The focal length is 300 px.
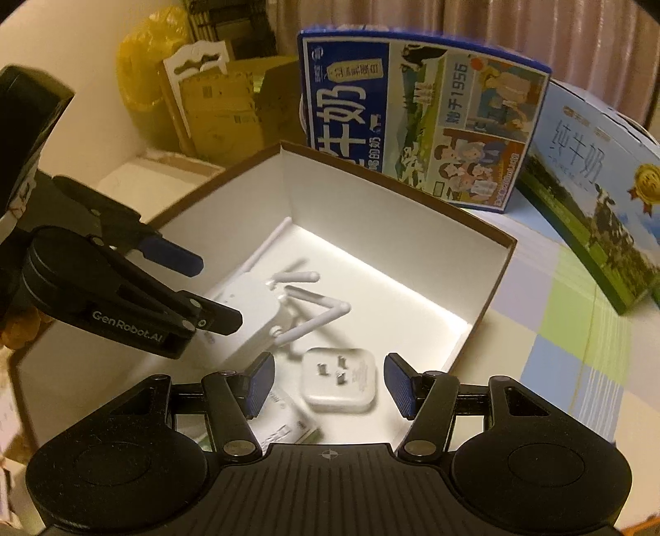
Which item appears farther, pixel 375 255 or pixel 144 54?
pixel 144 54

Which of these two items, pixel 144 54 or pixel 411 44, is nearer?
pixel 411 44

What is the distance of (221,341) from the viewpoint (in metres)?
0.242

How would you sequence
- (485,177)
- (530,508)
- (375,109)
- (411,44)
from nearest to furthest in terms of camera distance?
(530,508) → (411,44) → (375,109) → (485,177)

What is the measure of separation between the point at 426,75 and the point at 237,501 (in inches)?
14.02

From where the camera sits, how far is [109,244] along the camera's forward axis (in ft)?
0.550

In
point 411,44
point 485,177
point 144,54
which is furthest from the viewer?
point 144,54

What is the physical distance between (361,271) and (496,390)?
259 mm

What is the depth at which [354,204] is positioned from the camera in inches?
11.29

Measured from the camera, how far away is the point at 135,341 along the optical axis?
0.115 m

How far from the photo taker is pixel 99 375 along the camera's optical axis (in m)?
0.229

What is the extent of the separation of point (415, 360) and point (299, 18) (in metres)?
1.659

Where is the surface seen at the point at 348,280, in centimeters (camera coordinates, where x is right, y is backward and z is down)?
(2.0, -32.6, -0.5)

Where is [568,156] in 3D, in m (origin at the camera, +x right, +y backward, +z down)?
(0.324, -0.299, -0.174)

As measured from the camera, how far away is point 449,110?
0.288m

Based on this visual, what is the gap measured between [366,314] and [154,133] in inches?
56.82

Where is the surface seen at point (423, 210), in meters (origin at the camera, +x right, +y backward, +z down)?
(0.076, -0.238, -0.060)

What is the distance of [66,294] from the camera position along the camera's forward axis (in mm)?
85

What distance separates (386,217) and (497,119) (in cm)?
19.3

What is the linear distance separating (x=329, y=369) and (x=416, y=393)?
5.78 inches

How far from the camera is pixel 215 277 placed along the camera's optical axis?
0.320 meters

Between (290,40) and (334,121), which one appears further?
(290,40)

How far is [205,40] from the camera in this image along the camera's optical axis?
101.3cm
